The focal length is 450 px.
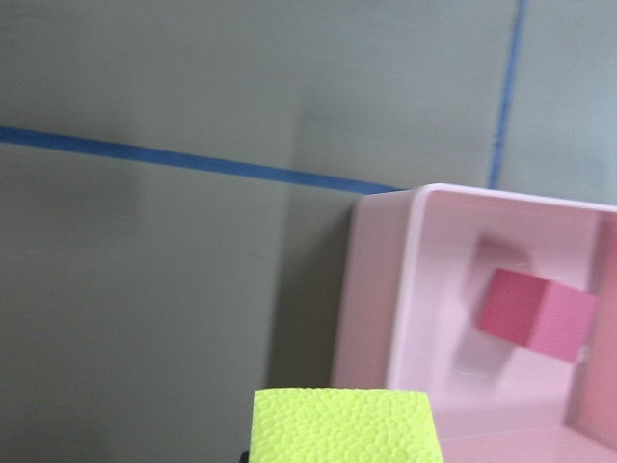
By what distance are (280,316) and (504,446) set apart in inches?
9.23

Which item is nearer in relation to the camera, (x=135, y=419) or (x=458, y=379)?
(x=135, y=419)

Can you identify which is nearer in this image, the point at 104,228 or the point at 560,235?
the point at 104,228

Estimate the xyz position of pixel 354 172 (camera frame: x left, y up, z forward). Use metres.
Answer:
(-0.038, 0.051, 0.372)

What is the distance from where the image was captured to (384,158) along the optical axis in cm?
38.2

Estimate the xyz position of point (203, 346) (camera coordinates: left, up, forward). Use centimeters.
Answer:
(7.8, -8.4, 33.3)

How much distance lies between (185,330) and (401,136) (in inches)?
9.33

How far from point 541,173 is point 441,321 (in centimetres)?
18.6

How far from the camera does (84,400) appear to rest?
12.29 inches

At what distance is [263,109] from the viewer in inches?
13.50

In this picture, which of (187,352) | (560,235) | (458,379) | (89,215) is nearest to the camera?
(89,215)

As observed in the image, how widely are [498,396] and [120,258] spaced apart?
13.81 inches

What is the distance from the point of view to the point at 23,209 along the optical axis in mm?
292

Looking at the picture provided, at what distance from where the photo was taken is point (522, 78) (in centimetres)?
42.4

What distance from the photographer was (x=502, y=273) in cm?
39.1

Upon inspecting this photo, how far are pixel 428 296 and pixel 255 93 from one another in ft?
0.710

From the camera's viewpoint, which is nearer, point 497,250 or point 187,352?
point 187,352

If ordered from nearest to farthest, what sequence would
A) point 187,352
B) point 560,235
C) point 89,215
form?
point 89,215
point 187,352
point 560,235

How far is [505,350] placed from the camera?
0.412 m

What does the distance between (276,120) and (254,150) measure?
30mm

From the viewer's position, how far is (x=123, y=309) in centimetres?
31.9

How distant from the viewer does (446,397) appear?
395 mm

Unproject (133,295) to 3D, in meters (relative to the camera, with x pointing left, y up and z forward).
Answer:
(0.125, -0.044, 0.320)
